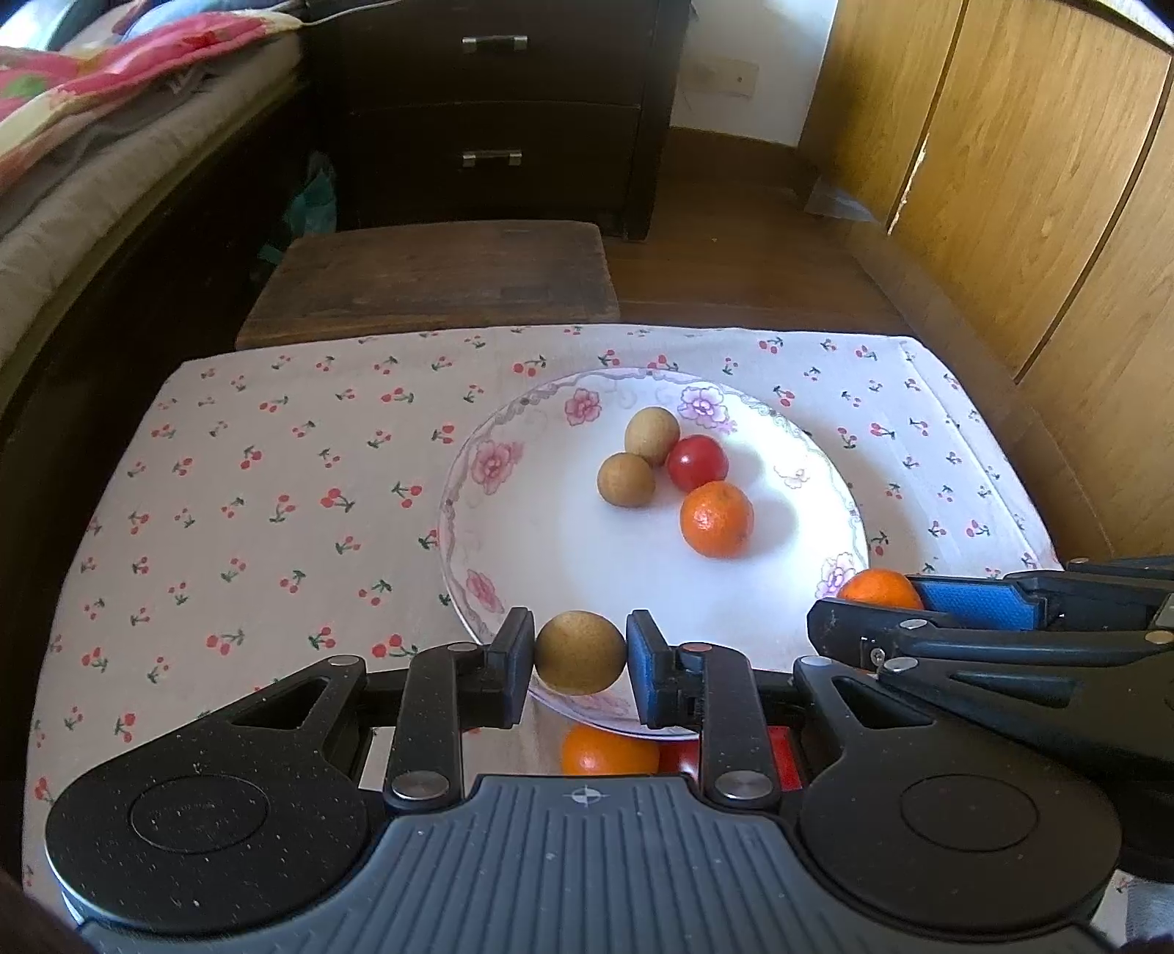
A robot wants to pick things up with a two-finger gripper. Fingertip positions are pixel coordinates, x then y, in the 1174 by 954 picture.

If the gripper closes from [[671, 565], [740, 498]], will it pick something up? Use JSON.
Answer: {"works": true}

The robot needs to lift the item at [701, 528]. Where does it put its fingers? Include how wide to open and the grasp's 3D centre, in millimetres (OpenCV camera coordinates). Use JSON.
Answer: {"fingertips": [[657, 508], [765, 558]], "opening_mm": 54, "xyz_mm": [57, 16, 244]}

